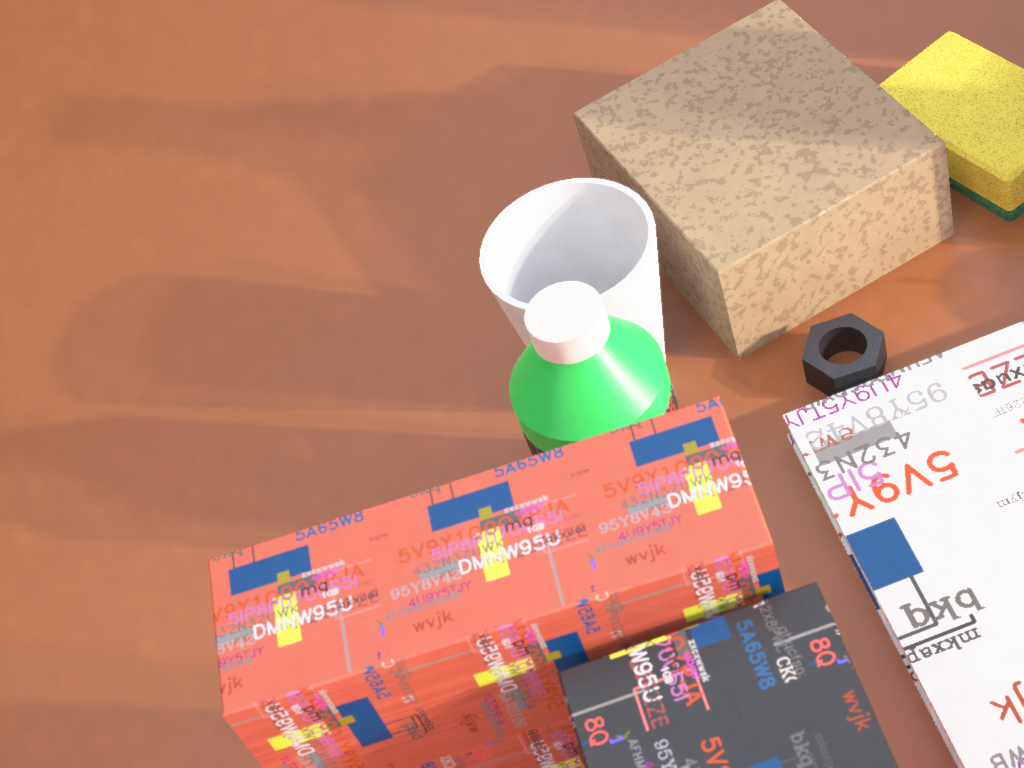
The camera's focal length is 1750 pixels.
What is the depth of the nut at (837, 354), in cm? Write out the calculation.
Actual span ~ 3.6 cm
Opposite edges: (803, 366), (884, 340)
Span in the image = sqrt((884 - 803)**2 + (366 - 340)**2) = 85 px
Depth = focal length * actual span / span in the image = 1750 * 3.6 / 85 = 74.1 cm
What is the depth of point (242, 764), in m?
0.720
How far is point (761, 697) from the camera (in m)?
0.463
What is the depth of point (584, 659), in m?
0.497
